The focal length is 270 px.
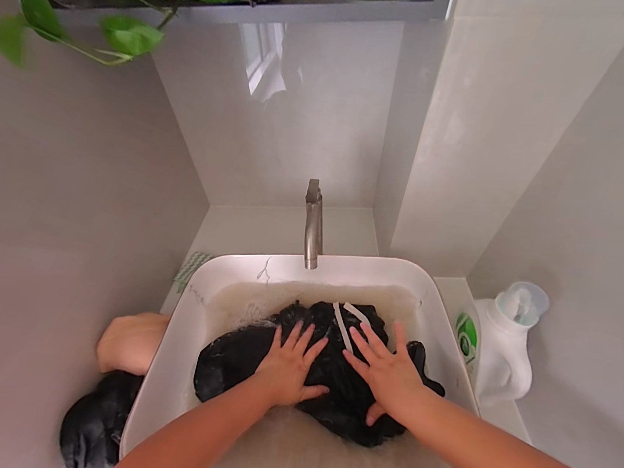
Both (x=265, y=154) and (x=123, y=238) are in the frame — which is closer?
(x=123, y=238)

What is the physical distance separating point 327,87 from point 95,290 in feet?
2.33

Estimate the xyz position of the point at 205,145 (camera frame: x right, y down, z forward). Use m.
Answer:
(-0.295, -0.245, 0.751)

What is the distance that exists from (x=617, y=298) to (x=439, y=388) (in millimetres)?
282

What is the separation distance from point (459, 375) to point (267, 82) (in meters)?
0.69

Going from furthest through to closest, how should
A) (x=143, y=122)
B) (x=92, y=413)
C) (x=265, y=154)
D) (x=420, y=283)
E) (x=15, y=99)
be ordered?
1. (x=265, y=154)
2. (x=143, y=122)
3. (x=420, y=283)
4. (x=92, y=413)
5. (x=15, y=99)

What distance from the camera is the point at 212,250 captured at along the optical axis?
2.601 feet

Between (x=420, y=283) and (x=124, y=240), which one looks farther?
(x=124, y=240)

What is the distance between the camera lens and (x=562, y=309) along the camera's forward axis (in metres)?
0.42

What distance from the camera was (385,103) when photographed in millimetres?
652

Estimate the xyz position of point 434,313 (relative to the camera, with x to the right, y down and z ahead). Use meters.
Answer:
(0.235, 0.153, 0.517)

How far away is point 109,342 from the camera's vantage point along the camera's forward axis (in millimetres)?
475

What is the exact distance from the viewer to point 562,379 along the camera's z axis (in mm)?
414

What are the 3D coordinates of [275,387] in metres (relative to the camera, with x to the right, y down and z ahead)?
(-0.060, 0.249, 0.439)

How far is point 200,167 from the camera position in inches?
31.30

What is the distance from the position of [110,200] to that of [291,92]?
1.569ft

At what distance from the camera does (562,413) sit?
0.42m

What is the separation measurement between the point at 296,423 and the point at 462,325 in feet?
1.11

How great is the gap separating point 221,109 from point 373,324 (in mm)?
622

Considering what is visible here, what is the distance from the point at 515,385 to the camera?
0.39 meters

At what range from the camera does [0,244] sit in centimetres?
41.2

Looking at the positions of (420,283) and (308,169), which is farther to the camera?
(308,169)

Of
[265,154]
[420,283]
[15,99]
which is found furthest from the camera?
[265,154]
